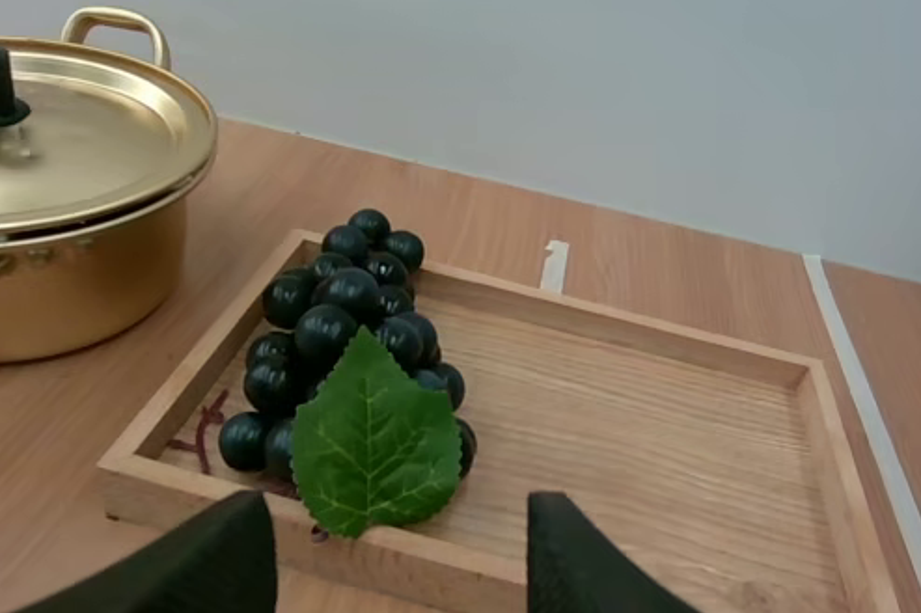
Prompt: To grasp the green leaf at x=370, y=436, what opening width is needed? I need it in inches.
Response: It's about 2 in across.

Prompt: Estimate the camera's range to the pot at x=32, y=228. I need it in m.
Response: I'd estimate 0.24 m.

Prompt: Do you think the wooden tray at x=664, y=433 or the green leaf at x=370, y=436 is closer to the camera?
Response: It looks like the green leaf is nearer.

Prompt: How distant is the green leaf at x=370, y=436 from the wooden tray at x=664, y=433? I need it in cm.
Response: About 14 cm.

